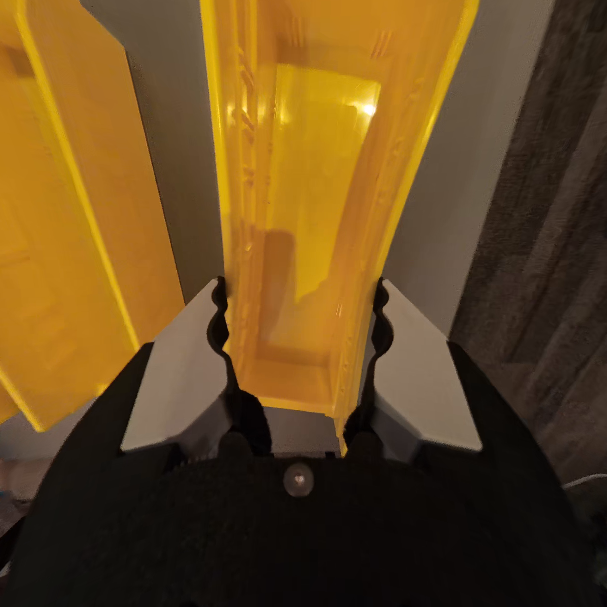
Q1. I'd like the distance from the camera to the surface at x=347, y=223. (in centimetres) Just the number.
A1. 20.6

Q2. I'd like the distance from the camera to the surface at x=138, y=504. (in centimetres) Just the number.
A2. 4.6

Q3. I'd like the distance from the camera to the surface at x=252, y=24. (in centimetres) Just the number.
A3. 12.3

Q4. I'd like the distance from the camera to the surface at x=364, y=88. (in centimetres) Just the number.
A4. 17.5

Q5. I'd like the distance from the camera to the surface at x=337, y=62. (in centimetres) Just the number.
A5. 16.8

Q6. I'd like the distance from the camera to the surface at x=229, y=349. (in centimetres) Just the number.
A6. 16.7

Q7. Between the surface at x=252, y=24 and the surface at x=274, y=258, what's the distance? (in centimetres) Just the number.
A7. 14.0

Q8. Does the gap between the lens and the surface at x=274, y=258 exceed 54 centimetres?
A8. nope

